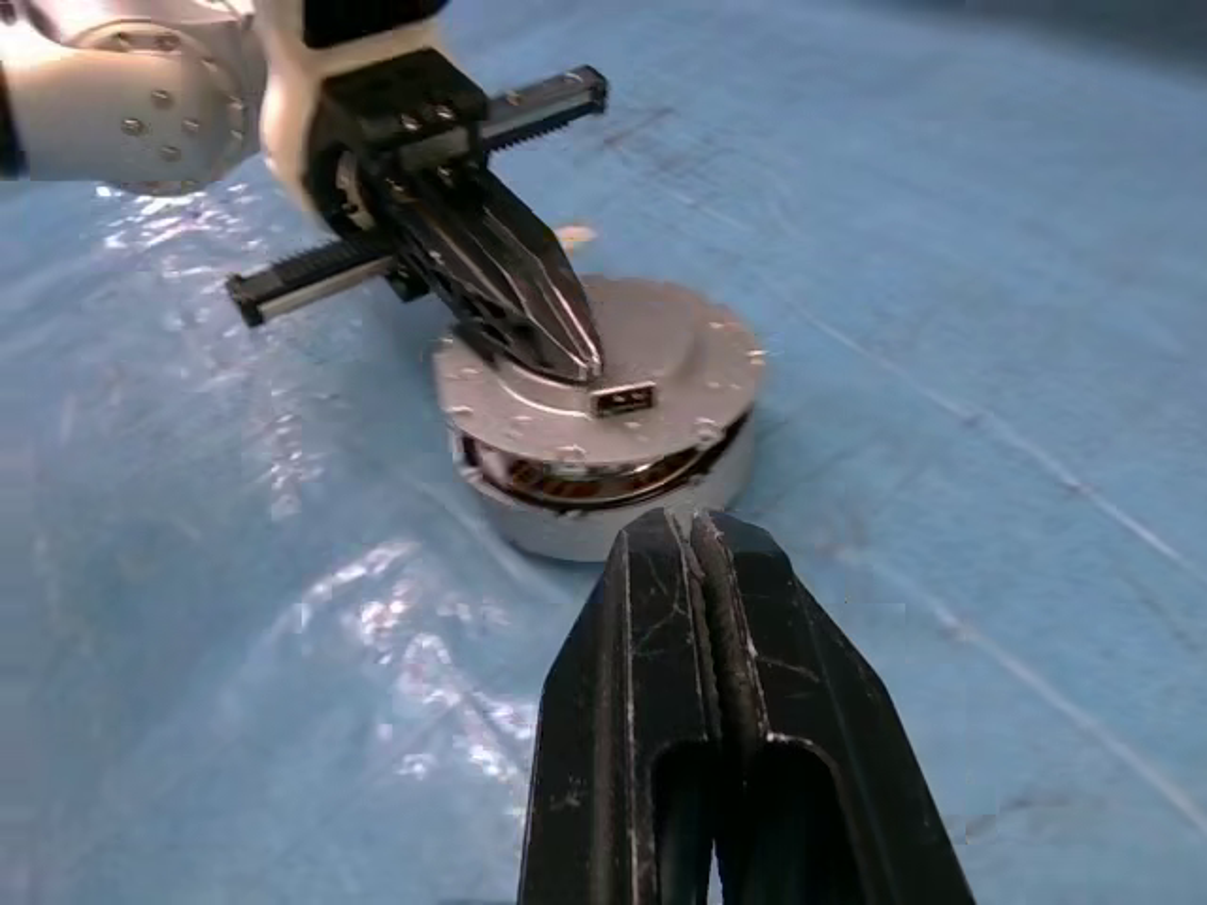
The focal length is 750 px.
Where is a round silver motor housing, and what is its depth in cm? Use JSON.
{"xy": [562, 462], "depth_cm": 18.7}
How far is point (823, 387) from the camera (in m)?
0.246
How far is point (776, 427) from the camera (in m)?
0.240
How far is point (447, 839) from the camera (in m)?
0.182
